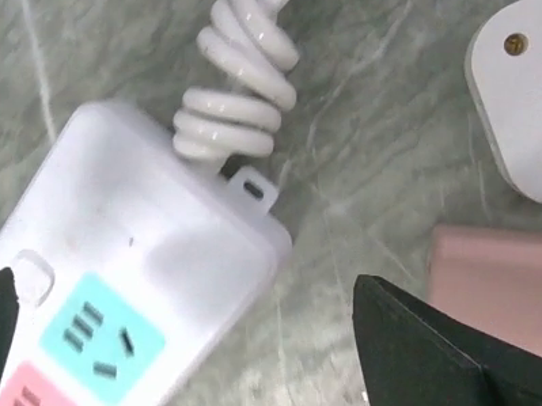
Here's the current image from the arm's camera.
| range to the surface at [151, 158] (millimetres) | 172 |
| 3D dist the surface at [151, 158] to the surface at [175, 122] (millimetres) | 13 |
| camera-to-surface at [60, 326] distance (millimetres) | 185 |
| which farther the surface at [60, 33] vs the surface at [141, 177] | surface at [60, 33] |
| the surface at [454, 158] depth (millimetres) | 187 |
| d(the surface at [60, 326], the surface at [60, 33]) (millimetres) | 101 |
